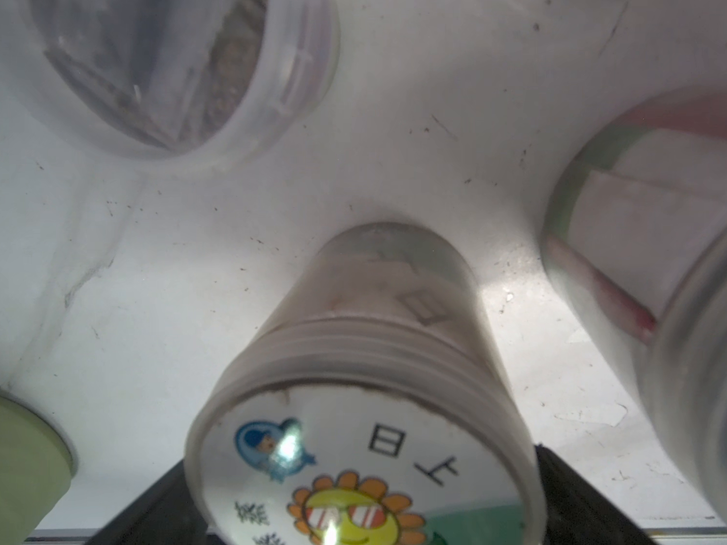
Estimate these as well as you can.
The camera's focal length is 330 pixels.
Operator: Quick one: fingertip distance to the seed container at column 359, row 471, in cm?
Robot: ~3.0cm
